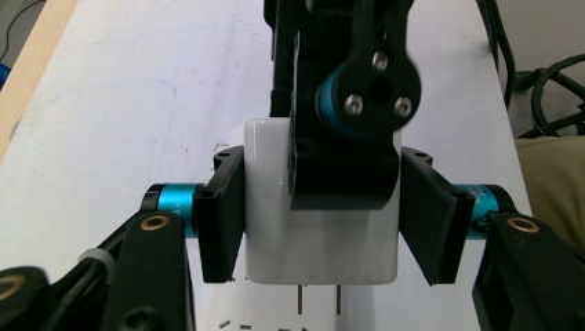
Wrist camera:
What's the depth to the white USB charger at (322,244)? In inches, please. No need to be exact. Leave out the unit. 3
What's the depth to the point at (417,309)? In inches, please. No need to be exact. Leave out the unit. 8
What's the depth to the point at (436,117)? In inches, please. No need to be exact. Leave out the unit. 10
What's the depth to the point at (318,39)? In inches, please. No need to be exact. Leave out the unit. 4
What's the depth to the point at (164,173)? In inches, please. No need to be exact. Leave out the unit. 11
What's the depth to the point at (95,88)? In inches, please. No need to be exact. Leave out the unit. 13
